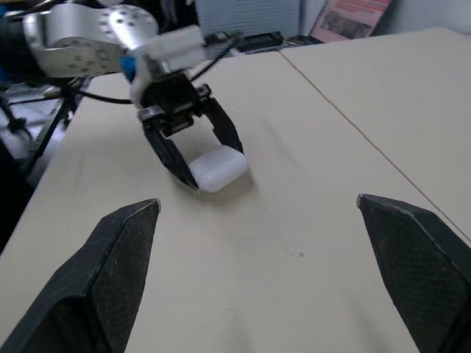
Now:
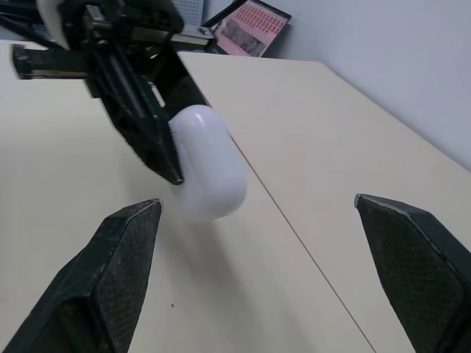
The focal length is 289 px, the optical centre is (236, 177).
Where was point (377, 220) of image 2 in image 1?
on the gripper
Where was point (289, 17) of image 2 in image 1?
out of view
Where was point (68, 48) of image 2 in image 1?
moved
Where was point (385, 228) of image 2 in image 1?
on the gripper
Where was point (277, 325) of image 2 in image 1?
hidden
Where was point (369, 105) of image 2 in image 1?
out of view
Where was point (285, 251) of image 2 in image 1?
hidden
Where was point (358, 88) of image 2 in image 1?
out of view
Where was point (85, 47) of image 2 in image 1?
moved
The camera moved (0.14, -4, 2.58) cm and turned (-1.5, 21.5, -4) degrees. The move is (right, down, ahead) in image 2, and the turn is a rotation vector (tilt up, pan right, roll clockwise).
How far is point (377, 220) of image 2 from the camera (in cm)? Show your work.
Same point in image 1: it moves with the camera, so can't triangulate
Depth ~ 8.9 cm
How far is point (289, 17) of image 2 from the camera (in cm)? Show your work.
Same point in image 1: out of view, so can't triangulate
Depth ~ 86.1 cm
